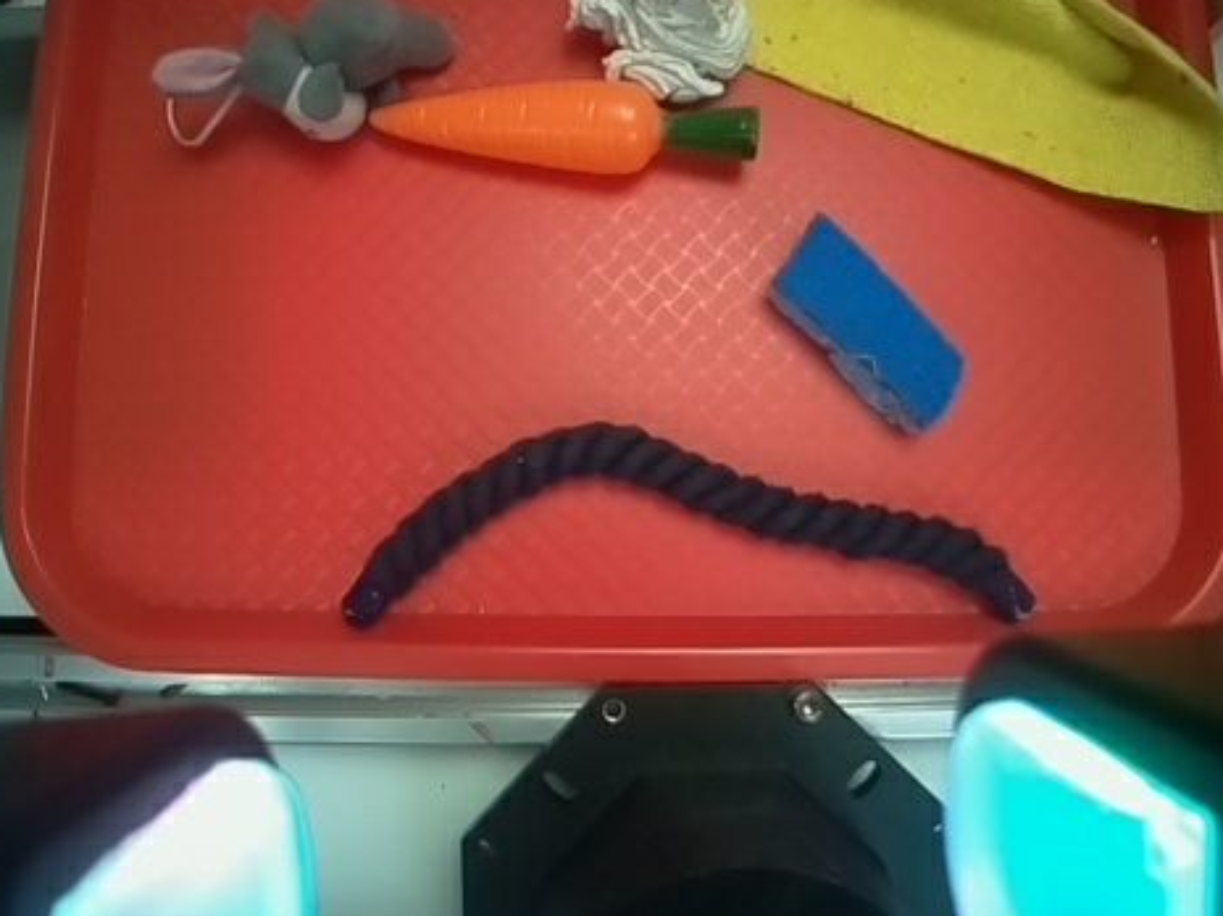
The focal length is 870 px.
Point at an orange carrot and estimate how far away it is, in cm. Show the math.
Position in the image: (527, 125)
Edge pixels: (372, 127), (758, 127)
Apparent size = 758 - 372 = 386 px
True size: about 13.1 cm
Distance = focal length * true size / apparent size = 870 * 13.1 / 386 = 29.5 cm
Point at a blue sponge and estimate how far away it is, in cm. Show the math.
Position in the image: (869, 322)
Edge pixels: (793, 255), (947, 410)
Apparent size = sqrt((947 - 793)^2 + (410 - 255)^2) = 218 px
True size: about 7.0 cm
Distance = focal length * true size / apparent size = 870 * 7.0 / 218 = 27.9 cm
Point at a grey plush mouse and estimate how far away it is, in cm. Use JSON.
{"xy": [309, 59], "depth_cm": 27.8}
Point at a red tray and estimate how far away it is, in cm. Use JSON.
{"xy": [230, 427], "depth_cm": 29.2}
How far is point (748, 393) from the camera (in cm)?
29.5
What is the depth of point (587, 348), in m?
0.296
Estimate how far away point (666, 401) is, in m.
0.294
